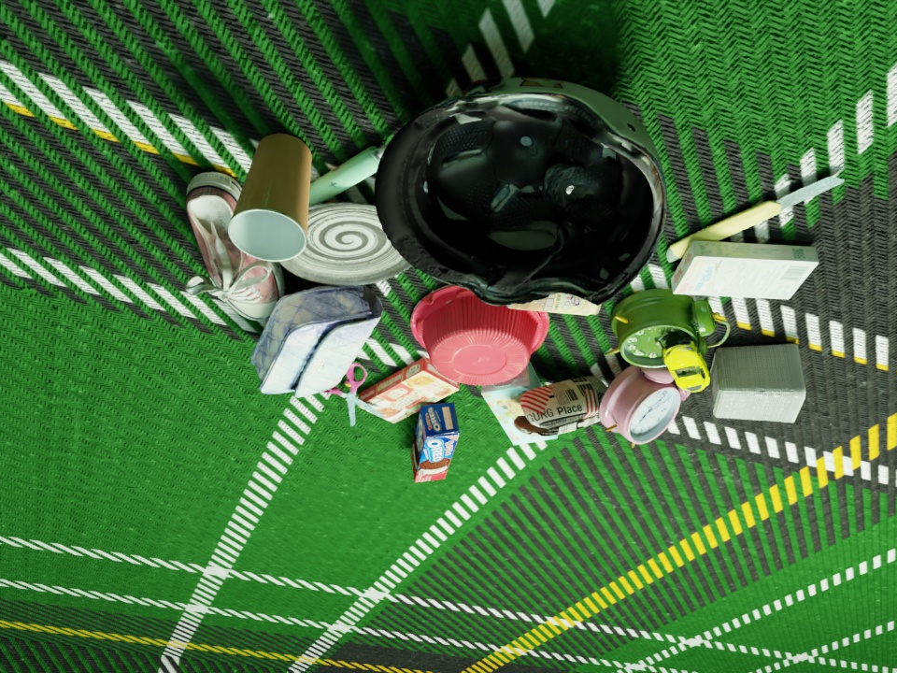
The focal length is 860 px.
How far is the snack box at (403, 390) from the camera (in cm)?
130.9
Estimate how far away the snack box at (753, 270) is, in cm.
105.5
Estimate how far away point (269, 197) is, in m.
0.855
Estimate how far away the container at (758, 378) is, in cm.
122.4
